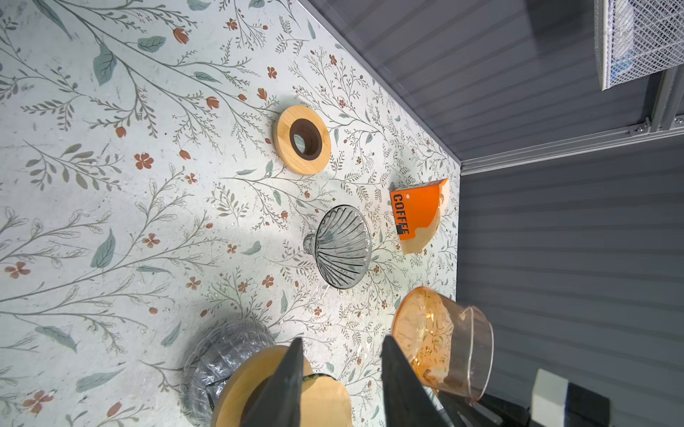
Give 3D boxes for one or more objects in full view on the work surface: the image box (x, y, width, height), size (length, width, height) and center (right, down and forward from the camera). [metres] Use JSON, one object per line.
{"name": "wooden ring", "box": [274, 105, 57, 70], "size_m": [0.093, 0.091, 0.027], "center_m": [-0.066, -0.103, 0.379]}

